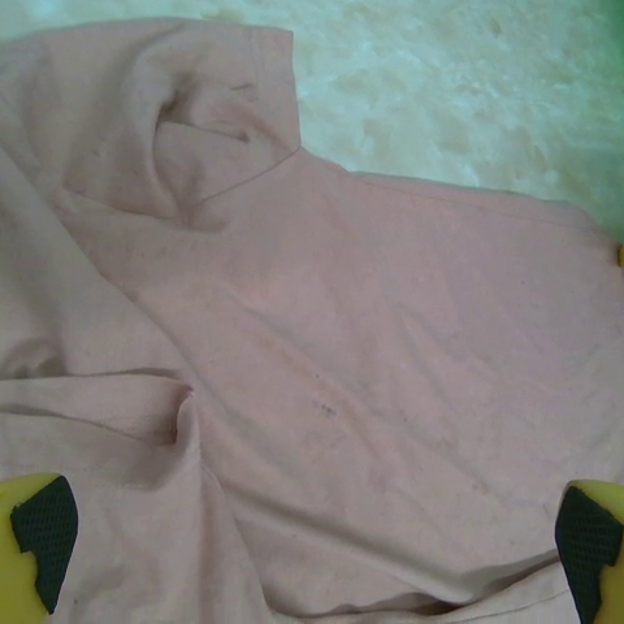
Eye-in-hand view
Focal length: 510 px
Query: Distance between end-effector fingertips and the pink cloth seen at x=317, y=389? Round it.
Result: Distance is 17 centimeters.
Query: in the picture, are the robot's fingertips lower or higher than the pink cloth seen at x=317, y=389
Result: In the picture, the robot's fingertips appear lower than the pink cloth seen at x=317, y=389.
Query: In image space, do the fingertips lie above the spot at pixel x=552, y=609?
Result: Yes.
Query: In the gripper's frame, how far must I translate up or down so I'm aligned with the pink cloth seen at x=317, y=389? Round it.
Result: Shift 8 centimeters down.
